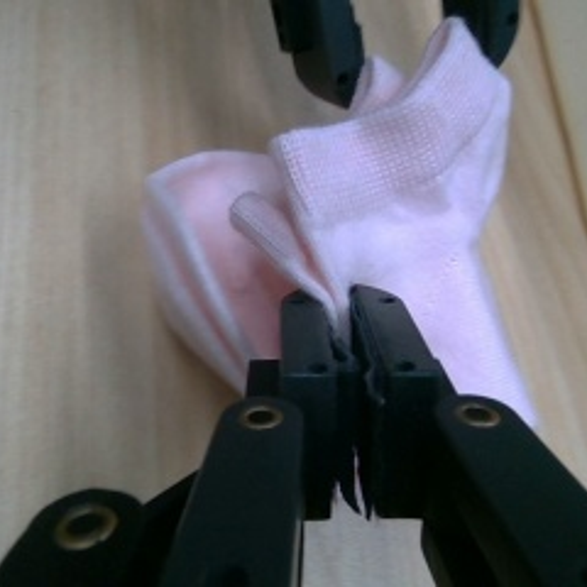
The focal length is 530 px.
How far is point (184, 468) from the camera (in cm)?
11.9
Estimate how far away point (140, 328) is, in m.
0.125
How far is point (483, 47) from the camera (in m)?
0.135
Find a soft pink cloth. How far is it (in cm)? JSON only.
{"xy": [360, 209], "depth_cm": 9.4}
